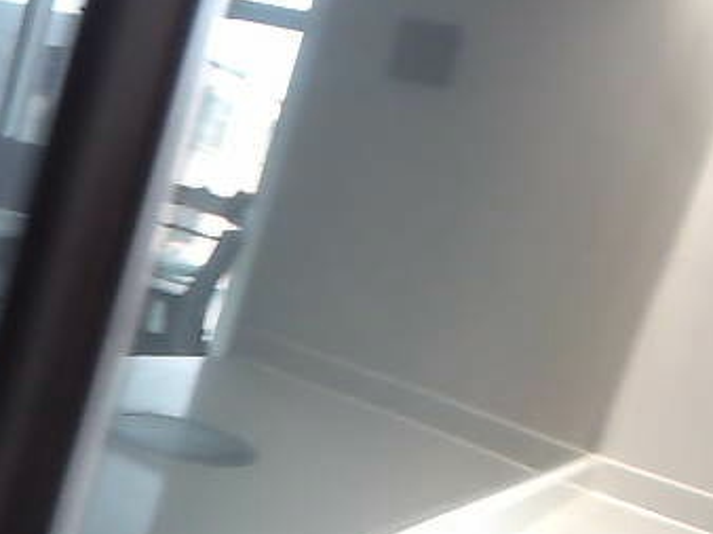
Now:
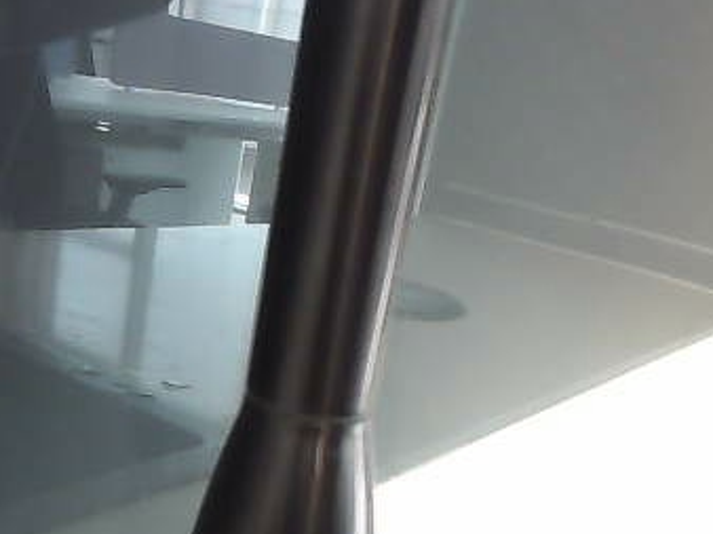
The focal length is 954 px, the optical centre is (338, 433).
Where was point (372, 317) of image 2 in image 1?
[58, 524]
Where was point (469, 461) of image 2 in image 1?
out of view
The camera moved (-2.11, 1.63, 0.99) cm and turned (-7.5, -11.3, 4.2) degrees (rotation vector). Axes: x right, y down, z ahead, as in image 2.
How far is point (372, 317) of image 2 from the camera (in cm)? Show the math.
In image 1: (58, 524)
Lens distortion: small
Without the rotation = (58, 524) rotated by (7.5, 11.3, -4.2) degrees = (257, 410)
Disparity in x = 257 - 372 = -115 px
Pixels from centre = 257 - 338 = -81 px
Depth = (focal length * move right - pixels from centre * move ahead) / disparity = (954 * (-2.11) - (-81) * 0.99) / (-115) = (-2012.94 - (-80.19)) / (-115) = -1932.75 / (-115) = 16.8 cm
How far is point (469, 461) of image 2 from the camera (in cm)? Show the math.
In image 1: out of view, so can't triangulate
Estimated depth: about 42.2 cm
